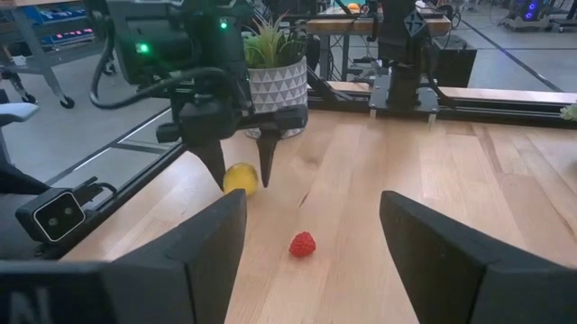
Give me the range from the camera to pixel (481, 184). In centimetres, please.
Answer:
The depth is 38.5 cm.
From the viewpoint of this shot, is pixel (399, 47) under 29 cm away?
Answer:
no
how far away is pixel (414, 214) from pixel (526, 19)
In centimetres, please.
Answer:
My estimate is 644.8 cm.
